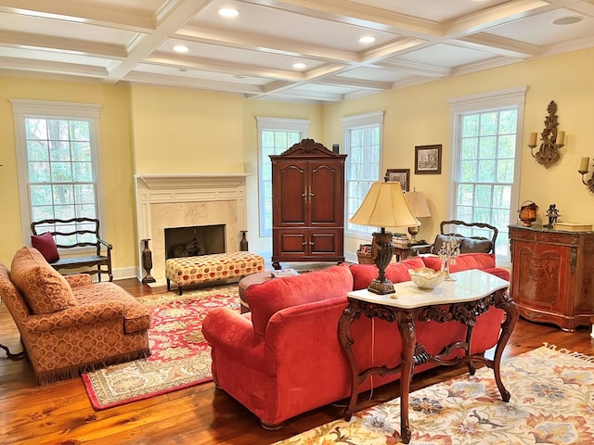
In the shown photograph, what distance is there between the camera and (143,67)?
5379 mm

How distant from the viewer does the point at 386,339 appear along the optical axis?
2.84 m

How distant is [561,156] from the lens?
446 centimetres

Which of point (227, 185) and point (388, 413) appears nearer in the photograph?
point (388, 413)

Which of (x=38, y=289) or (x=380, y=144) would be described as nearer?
(x=38, y=289)

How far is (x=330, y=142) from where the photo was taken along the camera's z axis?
7742 millimetres

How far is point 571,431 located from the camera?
2.55m

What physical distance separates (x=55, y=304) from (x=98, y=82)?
148 inches

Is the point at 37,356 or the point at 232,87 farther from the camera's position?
the point at 232,87

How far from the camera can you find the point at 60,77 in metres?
5.64

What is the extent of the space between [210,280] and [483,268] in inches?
131

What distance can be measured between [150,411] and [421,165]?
15.0ft

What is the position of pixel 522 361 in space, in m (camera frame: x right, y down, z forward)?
(1.80, 1.10, 3.51)

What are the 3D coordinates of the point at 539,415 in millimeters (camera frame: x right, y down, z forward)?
(1500, 1196, 2729)

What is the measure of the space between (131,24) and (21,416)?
2.97 meters

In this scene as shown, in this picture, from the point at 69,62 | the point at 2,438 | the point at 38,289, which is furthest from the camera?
the point at 69,62

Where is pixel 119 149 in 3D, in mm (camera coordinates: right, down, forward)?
(-2477, -1015, 6152)

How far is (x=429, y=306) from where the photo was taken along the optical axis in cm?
246

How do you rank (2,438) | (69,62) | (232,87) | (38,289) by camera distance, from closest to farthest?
(2,438) → (38,289) → (69,62) → (232,87)

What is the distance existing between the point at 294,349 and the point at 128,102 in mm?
4948

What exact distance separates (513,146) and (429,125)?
1208 mm

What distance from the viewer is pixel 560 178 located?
4488 mm

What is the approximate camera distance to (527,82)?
473 cm
